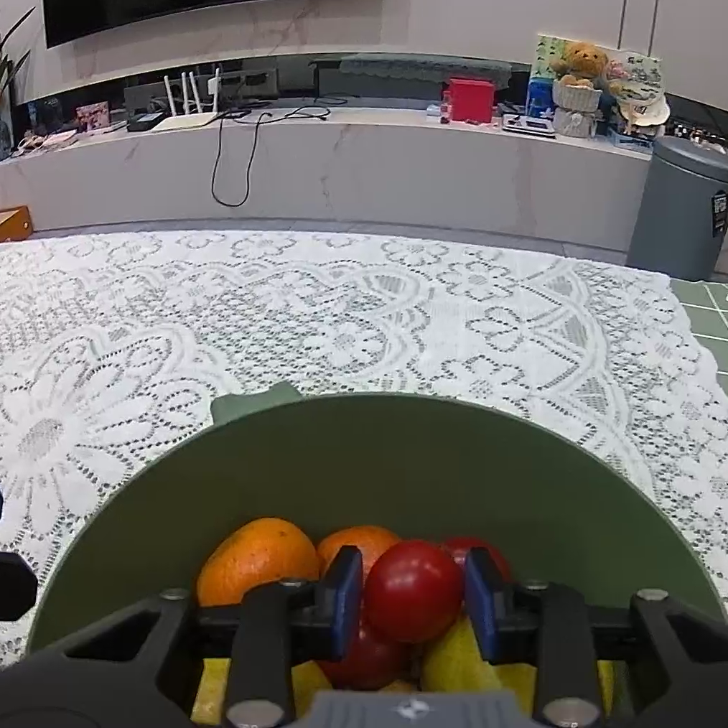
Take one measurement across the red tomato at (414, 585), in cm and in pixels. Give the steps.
Physical size ≈ 2.8 cm
Endpoints: (405, 642), (422, 541)
Size in the image = √((422 - 405)² + (642 - 541)²) = 102 px
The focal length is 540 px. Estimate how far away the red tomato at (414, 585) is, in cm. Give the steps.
Distance = focal length × physical size / size in the image = 540 × 2.8 / 102 = 14.8 cm
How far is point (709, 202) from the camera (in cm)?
108.7
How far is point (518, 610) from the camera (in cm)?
10.4
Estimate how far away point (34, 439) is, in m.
0.276
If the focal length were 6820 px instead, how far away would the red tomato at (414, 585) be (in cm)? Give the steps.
Distance = focal length × physical size / size in the image = 6820 × 2.8 / 102 = 187.2 cm
